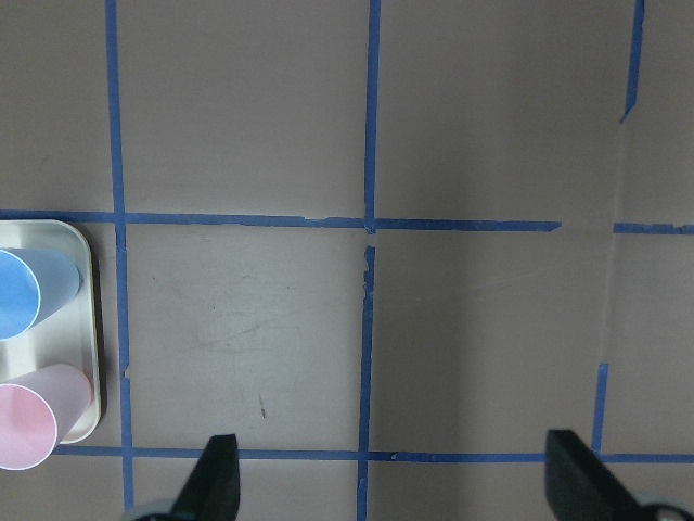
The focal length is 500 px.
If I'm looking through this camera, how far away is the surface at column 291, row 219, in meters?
0.484 m
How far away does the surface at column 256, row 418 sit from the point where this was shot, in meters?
0.511 m
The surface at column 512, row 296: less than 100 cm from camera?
Yes
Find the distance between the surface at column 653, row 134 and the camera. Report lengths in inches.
18.8 in
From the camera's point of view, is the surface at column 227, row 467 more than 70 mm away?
Yes
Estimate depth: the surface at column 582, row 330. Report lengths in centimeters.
50.3 cm
